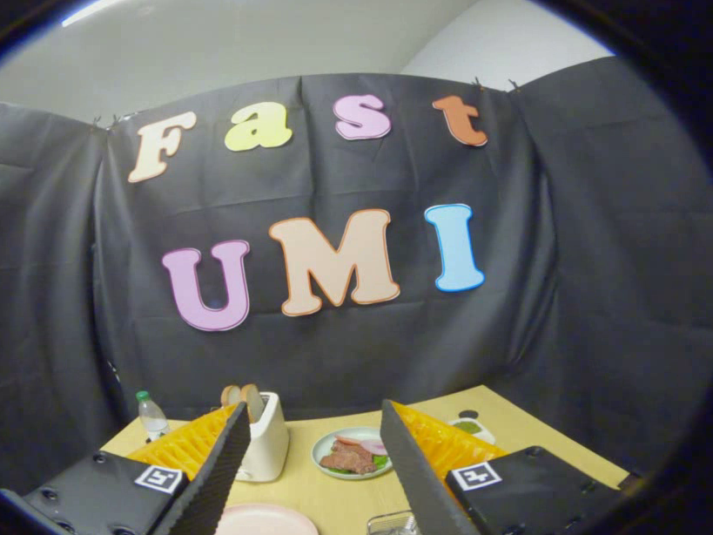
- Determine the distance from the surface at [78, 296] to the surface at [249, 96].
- 107.7cm
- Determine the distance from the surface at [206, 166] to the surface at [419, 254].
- 77.1cm
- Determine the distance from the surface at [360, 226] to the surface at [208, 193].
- 50.3cm
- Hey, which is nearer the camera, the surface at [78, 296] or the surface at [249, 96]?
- the surface at [78, 296]
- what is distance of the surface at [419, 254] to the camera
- 87.0cm
